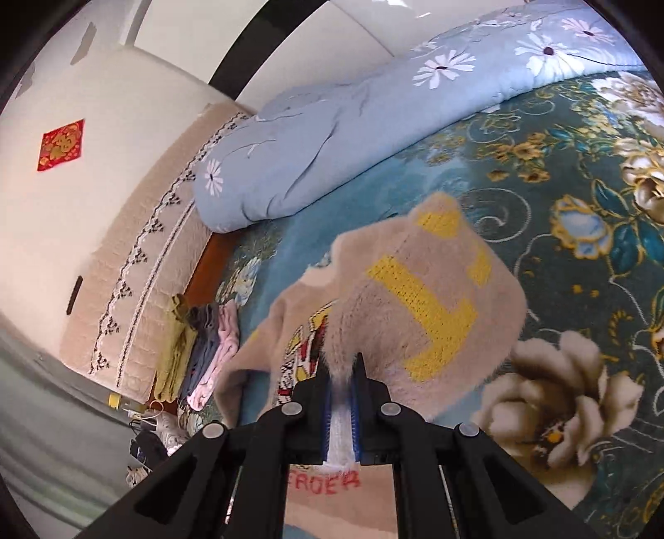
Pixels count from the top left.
> In three-dimensional space, how far apart are pixel [193, 161] and pixel [129, 373]? A rough figure will do.
43 inches
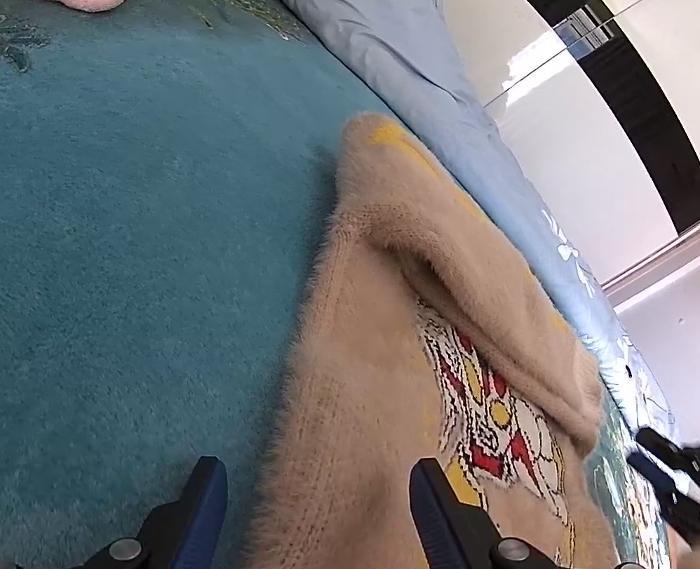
> In three-dimensional space, how far apart are pixel [433, 111] and pixel [71, 330]? A rough figure will do.
25 inches
